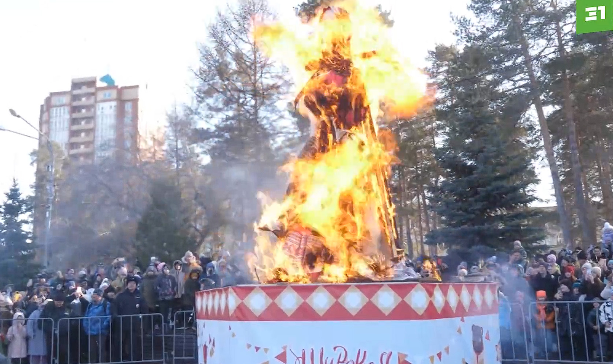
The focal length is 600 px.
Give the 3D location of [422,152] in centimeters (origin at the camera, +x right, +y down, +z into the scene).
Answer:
(686, -177, 3586)

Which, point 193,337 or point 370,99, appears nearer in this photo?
point 370,99

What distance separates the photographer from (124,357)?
485 inches

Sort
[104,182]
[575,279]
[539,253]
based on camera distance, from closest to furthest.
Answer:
[575,279], [539,253], [104,182]

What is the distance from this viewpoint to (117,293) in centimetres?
1295

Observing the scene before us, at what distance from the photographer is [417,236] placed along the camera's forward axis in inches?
1914

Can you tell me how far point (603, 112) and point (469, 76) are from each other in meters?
13.5

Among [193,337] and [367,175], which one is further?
[193,337]

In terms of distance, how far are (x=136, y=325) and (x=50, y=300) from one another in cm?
193

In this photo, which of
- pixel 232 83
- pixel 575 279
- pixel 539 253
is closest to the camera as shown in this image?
pixel 575 279

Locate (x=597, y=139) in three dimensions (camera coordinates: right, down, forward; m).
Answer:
(15.40, -2.28, 32.14)

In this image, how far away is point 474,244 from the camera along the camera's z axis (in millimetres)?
19904

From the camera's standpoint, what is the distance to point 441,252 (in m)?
38.6

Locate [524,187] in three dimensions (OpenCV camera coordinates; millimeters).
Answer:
(7185, 173, 19966)

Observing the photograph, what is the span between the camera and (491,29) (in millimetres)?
29126

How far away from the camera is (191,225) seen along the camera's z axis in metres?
31.3

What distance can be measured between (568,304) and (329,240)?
5.43m

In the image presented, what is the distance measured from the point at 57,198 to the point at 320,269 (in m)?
45.3

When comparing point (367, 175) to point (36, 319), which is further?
point (36, 319)

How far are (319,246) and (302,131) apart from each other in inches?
726

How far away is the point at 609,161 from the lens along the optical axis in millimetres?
32654

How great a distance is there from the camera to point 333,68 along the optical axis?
8507 millimetres

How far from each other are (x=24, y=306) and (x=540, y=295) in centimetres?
1164
